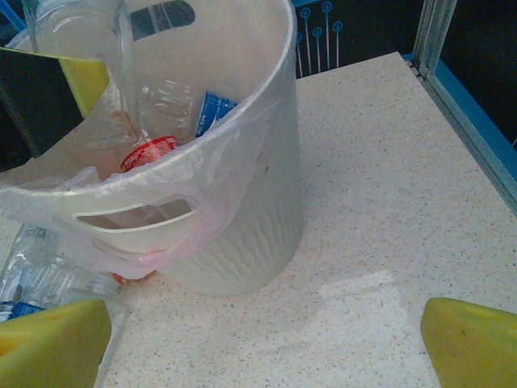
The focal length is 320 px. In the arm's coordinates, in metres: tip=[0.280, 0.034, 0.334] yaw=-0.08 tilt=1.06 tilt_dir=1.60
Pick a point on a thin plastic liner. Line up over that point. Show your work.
Thin plastic liner: at (218, 175)
Going straight down, the gripper lands at: (320, 382)
Gap right in the picture ~ -0.037 m
Gap up in the picture ~ 0.094 m
Picture right, in the arm's axes = (cos(yaw), sin(yaw)) = (cos(-0.08), sin(-0.08)) = (0.997, -0.080)
Picture up, in the arm's axes = (-sin(yaw), cos(yaw)) = (0.080, 0.997)
Move = gap right * picture right + gap up * picture up = -0.037 * (0.997, -0.080) + 0.094 * (0.080, 0.997) = (-0.029, 0.097) m
New position = tip + move = (0.280, 0.034) + (-0.029, 0.097) = (0.251, 0.131) m
Distance to move = sqrt((-0.029)**2 + 0.097**2) = 0.101 m
Lined up already (within 0.02 m)? 0.101 >= 0.02, so no
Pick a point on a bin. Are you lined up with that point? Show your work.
Bin: at (243, 218)
Going straight down, the gripper lands at: (320, 382)
Gap right in the picture ~ -0.039 m
Gap up in the picture ~ 0.104 m
Picture right, in the arm's axes = (cos(yaw), sin(yaw)) = (cos(-0.08), sin(-0.08)) = (0.997, -0.080)
Picture up, in the arm's axes = (-sin(yaw), cos(yaw)) = (0.080, 0.997)
Move = gap right * picture right + gap up * picture up = -0.039 * (0.997, -0.080) + 0.104 * (0.080, 0.997) = (-0.031, 0.107) m
New position = tip + move = (0.280, 0.034) + (-0.031, 0.107) = (0.249, 0.141) m
Distance to move = sqrt((-0.031)**2 + 0.107**2) = 0.111 m
Lined up (within 0.02 m)? 0.111 >= 0.02, so no
